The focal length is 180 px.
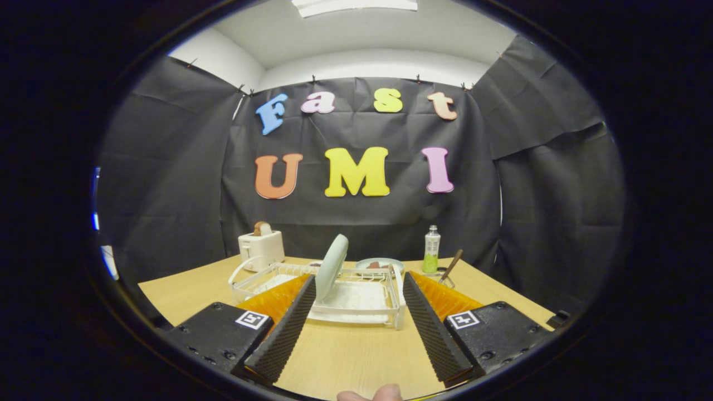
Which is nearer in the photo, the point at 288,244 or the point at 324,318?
the point at 324,318

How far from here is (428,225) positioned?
0.961 metres

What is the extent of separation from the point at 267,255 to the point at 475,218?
1.130 meters

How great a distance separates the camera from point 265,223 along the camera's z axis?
729 mm

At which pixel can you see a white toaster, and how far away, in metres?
[260, 249], 0.603 metres

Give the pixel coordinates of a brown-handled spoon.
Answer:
(451, 266)

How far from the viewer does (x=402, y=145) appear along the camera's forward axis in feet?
3.315

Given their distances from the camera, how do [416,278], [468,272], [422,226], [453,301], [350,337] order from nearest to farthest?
[453,301] → [416,278] → [350,337] → [468,272] → [422,226]

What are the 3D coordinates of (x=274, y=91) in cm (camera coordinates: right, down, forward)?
(-66.5, -99.2, 96.5)

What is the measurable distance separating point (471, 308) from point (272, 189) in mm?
1099

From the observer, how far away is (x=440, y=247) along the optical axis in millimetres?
949

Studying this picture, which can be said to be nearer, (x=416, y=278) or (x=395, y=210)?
(x=416, y=278)

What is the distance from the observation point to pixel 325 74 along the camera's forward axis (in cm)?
104.1

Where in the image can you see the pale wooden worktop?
(345, 356)

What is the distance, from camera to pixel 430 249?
64.1 cm

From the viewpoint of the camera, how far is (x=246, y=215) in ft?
3.103

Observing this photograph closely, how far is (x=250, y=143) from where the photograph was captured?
958mm

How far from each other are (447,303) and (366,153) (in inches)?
39.75

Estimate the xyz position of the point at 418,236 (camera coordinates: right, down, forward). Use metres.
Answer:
(0.316, 0.208, 0.960)

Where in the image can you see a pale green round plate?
[331, 266]

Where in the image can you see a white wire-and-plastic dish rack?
(356, 303)

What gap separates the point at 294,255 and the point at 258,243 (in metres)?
0.407
